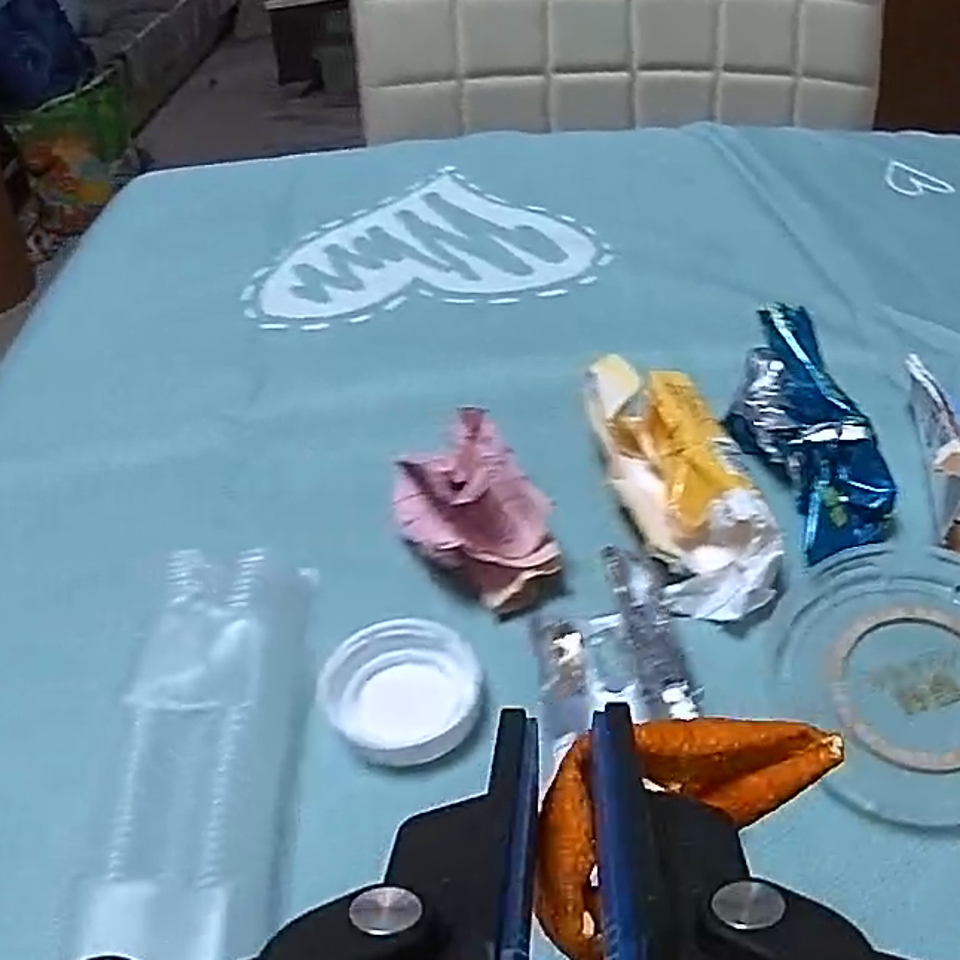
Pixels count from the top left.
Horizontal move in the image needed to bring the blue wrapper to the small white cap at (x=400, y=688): left.
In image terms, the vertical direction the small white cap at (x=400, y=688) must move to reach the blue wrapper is up.
